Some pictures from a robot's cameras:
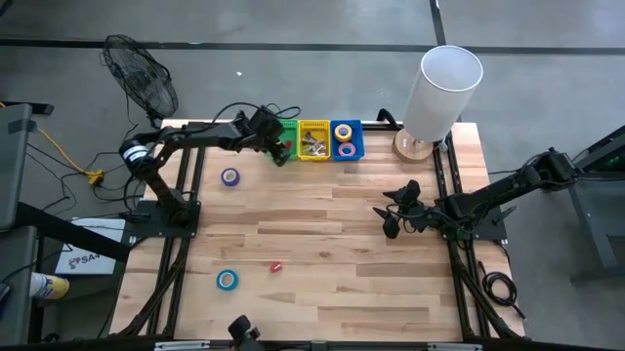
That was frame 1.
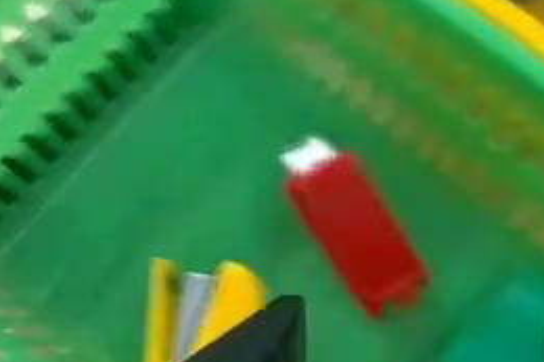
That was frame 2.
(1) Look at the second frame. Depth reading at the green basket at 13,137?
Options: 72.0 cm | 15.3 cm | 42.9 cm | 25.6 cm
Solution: 15.3 cm
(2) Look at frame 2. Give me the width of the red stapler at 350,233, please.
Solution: 1.8 cm
